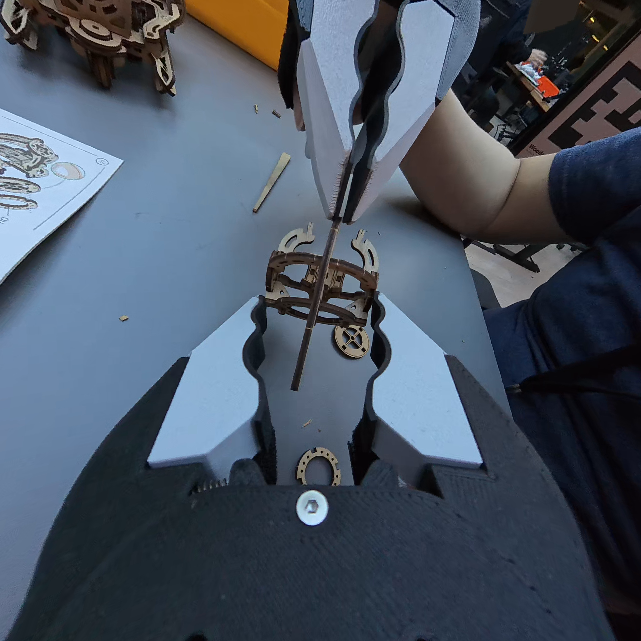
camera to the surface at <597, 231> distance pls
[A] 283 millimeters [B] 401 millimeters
[A] 283 millimeters
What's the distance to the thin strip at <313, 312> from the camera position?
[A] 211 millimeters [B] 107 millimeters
[B] 107 millimeters
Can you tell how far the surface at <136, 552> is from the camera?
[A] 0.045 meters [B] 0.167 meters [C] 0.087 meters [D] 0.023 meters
[A] 0.045 meters
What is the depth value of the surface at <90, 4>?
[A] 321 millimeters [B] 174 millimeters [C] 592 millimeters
[B] 174 millimeters
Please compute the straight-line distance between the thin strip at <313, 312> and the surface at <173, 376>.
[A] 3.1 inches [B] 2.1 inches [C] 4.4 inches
[B] 2.1 inches
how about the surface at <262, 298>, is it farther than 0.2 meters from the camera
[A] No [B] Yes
[A] No
